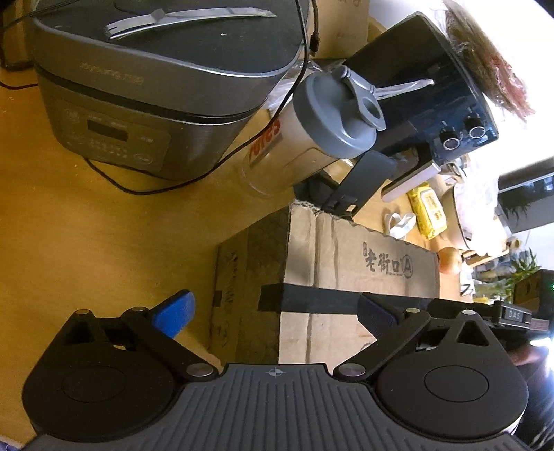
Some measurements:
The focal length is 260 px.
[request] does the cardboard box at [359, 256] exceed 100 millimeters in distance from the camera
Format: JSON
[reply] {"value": true}
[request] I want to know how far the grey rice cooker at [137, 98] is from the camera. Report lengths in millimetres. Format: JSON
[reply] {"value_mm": 128}
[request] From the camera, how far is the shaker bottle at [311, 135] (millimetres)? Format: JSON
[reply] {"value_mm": 207}
